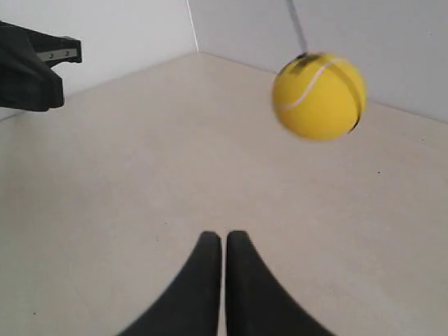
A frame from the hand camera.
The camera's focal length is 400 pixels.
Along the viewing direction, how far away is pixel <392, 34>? I'd estimate 0.550 meters.
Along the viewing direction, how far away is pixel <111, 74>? I'd estimate 0.955 meters.
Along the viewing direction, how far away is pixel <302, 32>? I'd estimate 0.703 meters.
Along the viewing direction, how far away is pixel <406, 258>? I'd estimate 0.351 meters.
